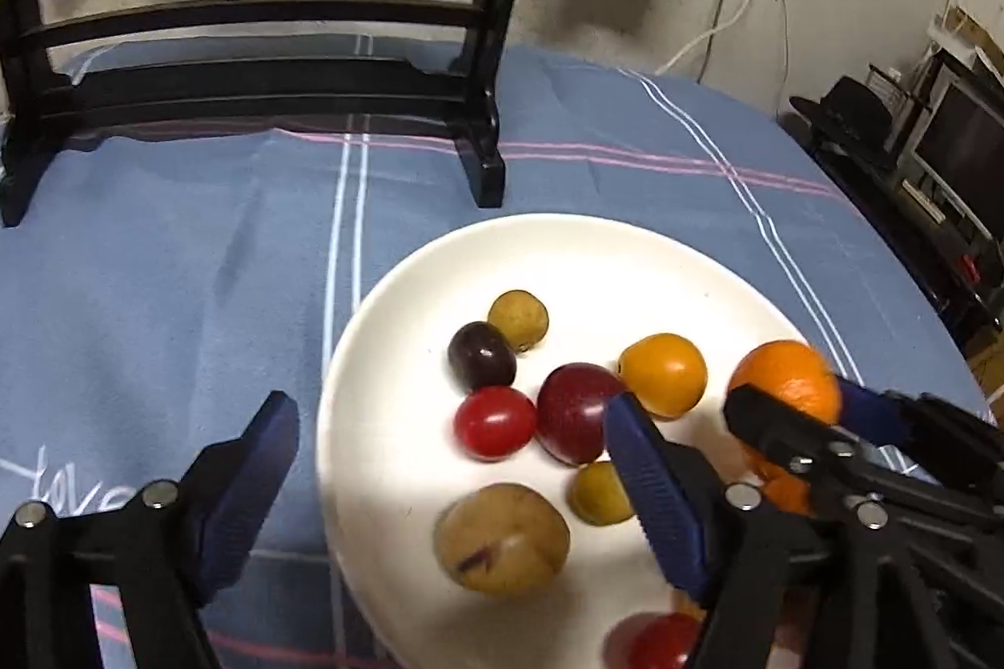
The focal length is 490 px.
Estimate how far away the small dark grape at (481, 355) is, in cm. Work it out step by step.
True size ≈ 2.6 cm
Endpoints: (447, 362), (512, 350)
Size in the image = √((512 − 447)² + (362 − 350)²) = 66 px
Depth = focal length × true size ÷ size in the image = 490 × 2.6 ÷ 66 = 19.3 cm
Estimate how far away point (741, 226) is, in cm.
32.1
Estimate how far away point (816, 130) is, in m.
0.942
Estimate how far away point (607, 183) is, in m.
0.335
